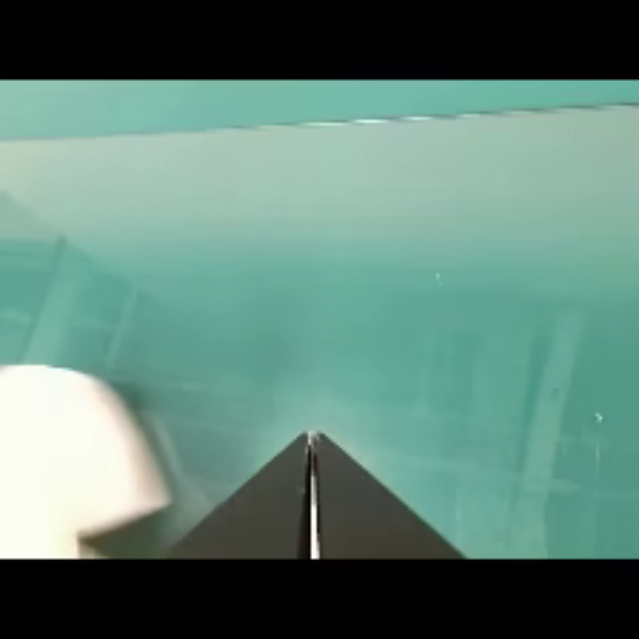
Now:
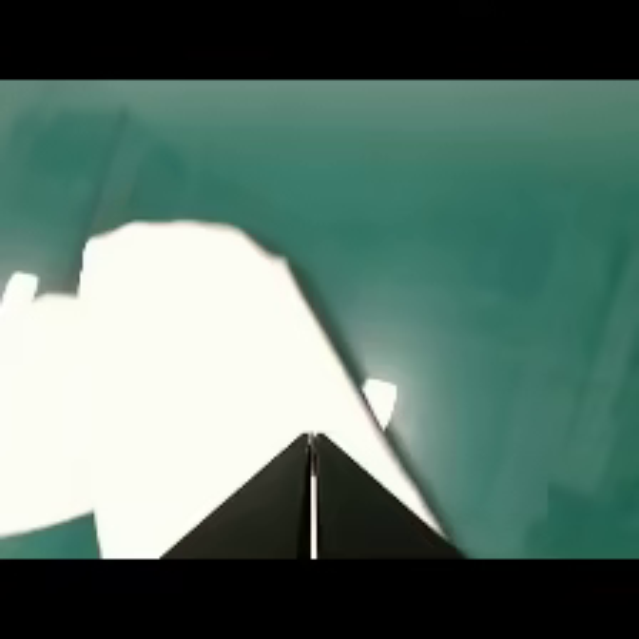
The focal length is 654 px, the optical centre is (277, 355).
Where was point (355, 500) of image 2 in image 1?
on the gripper
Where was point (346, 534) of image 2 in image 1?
on the gripper
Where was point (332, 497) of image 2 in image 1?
on the gripper
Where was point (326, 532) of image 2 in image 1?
on the gripper
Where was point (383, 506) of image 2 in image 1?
on the gripper
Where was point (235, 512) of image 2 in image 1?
on the gripper
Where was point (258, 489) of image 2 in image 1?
on the gripper
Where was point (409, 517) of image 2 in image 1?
on the gripper
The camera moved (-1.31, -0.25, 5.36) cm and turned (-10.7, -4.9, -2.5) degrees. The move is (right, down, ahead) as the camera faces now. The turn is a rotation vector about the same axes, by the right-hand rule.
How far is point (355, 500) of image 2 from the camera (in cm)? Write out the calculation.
In image 1: it moves with the camera, so can't triangulate
Depth ≈ 12.7 cm
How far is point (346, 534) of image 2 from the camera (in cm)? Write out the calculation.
In image 1: it moves with the camera, so can't triangulate
Depth ≈ 11.8 cm
